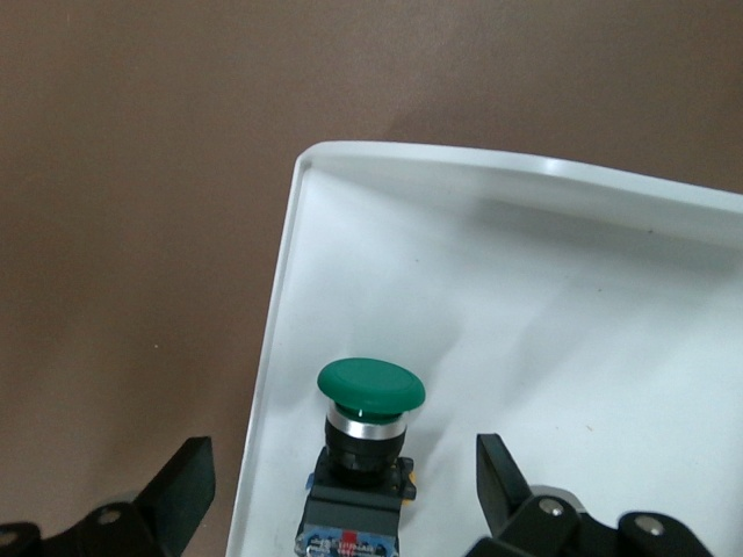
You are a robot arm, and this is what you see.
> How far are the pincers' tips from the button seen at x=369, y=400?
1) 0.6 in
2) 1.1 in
2
